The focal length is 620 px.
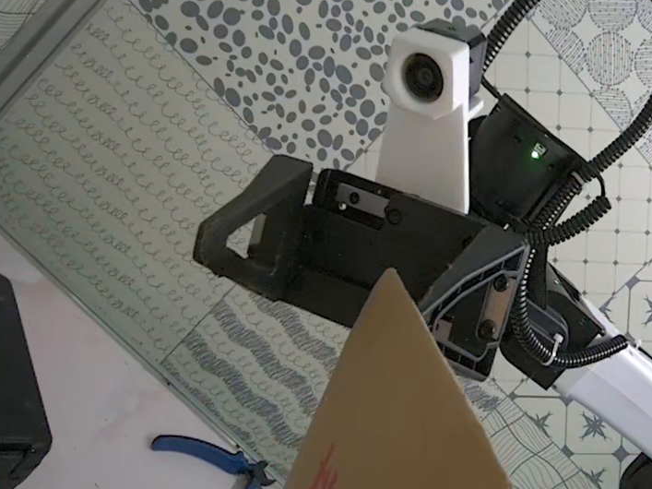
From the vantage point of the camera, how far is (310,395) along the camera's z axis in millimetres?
892

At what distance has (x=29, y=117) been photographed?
2.964 ft

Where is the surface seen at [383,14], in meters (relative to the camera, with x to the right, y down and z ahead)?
(0.072, -0.262, 0.769)

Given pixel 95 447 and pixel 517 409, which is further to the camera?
pixel 517 409

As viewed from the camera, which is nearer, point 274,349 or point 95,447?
point 95,447

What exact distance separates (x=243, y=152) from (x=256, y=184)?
1.835 ft

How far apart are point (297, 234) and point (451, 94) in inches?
4.02

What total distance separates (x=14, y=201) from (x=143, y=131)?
0.598 feet

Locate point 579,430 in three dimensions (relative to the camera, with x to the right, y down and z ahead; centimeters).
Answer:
(34.9, 24.7, 81.3)

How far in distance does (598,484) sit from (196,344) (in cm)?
58.1

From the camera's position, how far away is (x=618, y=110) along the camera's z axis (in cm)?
70.9

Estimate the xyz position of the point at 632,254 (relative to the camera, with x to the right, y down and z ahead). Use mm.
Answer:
(396, 12, 744)

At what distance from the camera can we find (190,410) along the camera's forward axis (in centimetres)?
86.6

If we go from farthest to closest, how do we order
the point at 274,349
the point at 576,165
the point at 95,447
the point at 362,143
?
the point at 274,349 > the point at 362,143 > the point at 95,447 > the point at 576,165

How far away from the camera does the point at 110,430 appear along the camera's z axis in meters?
0.731

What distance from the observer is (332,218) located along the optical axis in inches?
13.09

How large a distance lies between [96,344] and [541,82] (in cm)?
58.6

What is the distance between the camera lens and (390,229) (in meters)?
0.315

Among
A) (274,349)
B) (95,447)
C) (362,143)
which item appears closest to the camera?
(95,447)

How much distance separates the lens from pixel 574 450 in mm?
821

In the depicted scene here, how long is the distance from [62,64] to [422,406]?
0.852 metres

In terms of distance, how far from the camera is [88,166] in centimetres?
90.0
